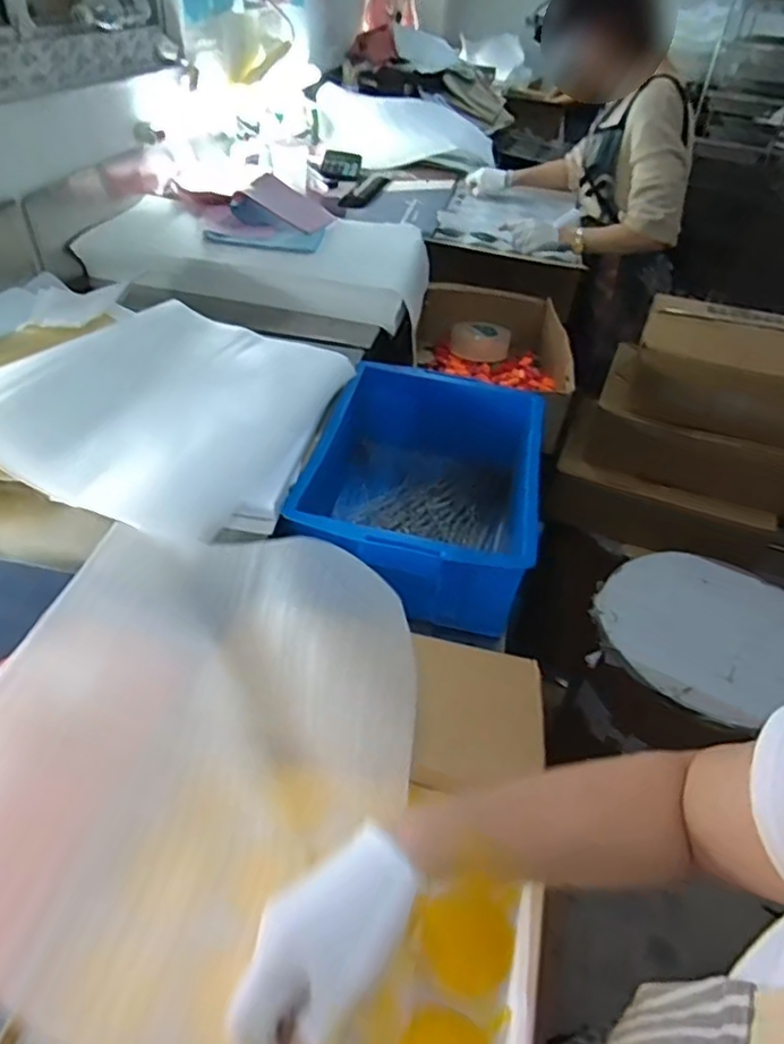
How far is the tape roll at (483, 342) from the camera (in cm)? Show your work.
Edge pixels: (448, 343), (510, 343)
True size: about 13.1 cm
Apparent size = 510 - 448 = 62 px
Focal length: about 650 px
Depth = focal length * true size / apparent size = 650 * 13.1 / 62 = 137.3 cm
